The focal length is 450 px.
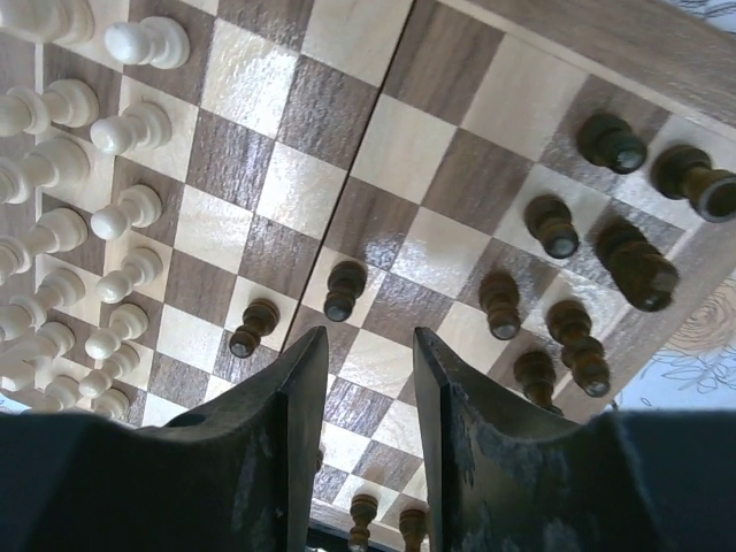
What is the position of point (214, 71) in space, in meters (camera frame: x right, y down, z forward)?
(-0.055, -0.072, 0.155)

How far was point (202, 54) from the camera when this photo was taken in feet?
0.500

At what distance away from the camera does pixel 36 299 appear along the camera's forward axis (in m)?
0.188

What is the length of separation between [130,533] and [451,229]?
14.6 centimetres

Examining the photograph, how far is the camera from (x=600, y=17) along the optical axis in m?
0.132

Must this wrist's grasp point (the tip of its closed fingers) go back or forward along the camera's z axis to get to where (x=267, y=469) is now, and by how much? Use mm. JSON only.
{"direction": "back", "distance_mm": 77}

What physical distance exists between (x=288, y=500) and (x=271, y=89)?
129mm

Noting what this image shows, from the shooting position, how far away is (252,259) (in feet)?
0.615

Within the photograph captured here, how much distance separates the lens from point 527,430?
6.7cm

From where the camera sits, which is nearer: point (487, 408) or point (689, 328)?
point (487, 408)

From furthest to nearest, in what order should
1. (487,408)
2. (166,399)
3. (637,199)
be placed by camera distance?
(166,399)
(637,199)
(487,408)

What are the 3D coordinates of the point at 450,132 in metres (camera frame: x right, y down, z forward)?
(0.026, -0.050, 0.153)

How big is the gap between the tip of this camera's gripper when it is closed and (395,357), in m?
0.056

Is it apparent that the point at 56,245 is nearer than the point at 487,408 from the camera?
No

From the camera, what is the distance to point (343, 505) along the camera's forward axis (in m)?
0.257

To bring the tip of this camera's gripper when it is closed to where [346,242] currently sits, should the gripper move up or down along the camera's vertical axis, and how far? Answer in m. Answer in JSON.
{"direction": "up", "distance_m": 0.035}

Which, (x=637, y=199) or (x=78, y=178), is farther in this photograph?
(x=78, y=178)

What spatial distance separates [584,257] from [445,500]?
0.115 metres

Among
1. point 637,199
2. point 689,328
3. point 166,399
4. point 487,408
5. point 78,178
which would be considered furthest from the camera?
point 166,399

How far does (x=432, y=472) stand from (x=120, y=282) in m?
0.141

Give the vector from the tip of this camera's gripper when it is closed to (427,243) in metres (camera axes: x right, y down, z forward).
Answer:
(0.023, -0.034, 0.024)

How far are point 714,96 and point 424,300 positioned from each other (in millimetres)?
117

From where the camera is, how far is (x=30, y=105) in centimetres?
14.2

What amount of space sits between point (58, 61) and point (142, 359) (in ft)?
0.444

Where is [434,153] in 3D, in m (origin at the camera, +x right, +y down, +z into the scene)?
(0.021, -0.044, 0.157)

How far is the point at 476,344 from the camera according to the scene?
0.193m

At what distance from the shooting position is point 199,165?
6.76 inches
